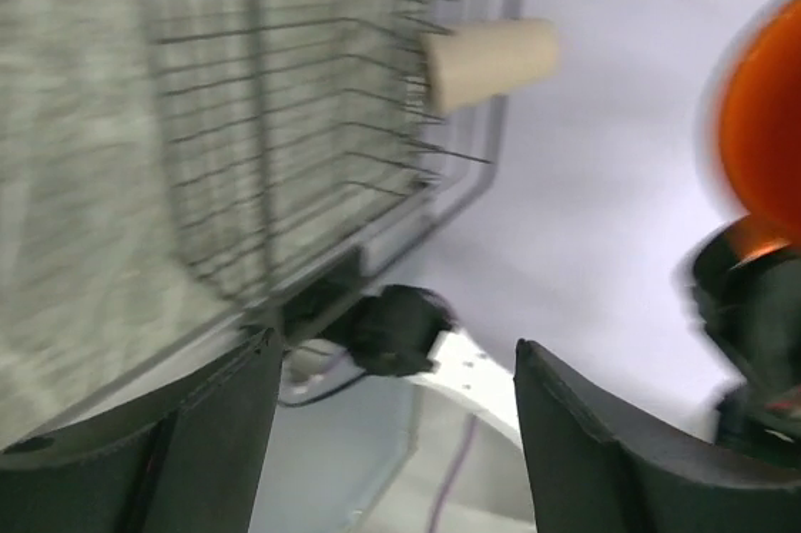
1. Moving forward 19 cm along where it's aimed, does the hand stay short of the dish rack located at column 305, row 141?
yes
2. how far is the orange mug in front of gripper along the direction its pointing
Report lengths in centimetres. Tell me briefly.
About 7.7 cm.
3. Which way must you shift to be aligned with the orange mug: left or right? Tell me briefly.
For the orange mug, it's right.
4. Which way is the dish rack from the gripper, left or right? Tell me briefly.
Hmm, left.
